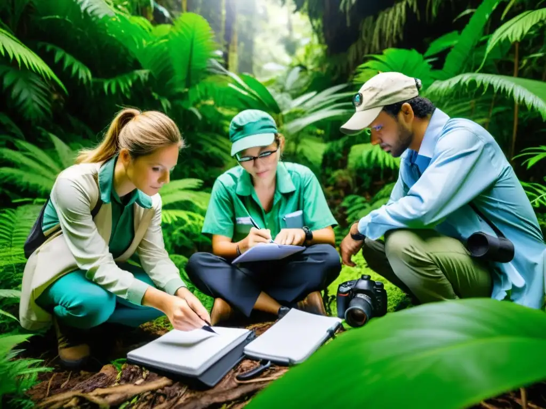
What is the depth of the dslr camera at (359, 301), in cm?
145.9
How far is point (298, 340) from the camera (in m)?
1.29
